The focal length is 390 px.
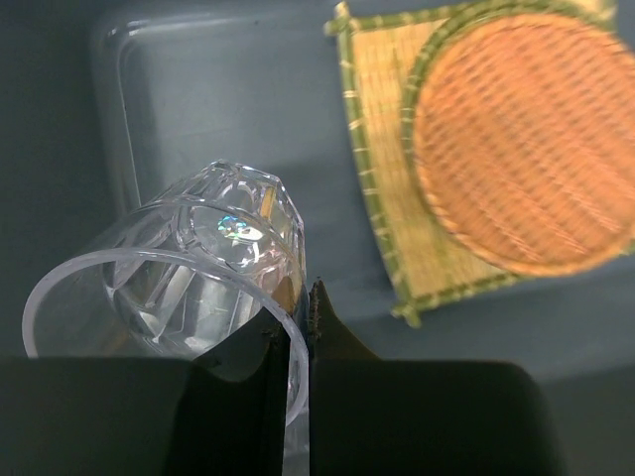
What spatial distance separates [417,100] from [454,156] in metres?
0.045

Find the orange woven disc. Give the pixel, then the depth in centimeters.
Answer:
(526, 139), 26.6 centimeters

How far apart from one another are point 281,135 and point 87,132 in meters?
0.123

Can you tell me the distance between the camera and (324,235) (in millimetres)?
282

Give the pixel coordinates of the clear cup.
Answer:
(198, 268)

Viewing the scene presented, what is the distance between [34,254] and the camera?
0.182 metres

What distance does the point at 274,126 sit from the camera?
10.88 inches

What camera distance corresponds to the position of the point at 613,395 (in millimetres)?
305

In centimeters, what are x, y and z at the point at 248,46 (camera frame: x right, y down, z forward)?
(-4.9, -13.8, 27.2)

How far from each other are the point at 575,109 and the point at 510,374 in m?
0.303

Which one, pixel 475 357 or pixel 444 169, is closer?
pixel 444 169

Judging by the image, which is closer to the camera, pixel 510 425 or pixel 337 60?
pixel 510 425

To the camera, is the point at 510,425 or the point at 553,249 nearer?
the point at 510,425

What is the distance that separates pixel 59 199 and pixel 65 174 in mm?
19

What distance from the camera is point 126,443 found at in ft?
0.096

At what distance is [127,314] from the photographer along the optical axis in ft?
0.463

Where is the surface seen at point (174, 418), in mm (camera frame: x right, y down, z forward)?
(-12, 14, 31)

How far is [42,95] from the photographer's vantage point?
205 millimetres

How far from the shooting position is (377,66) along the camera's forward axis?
269mm
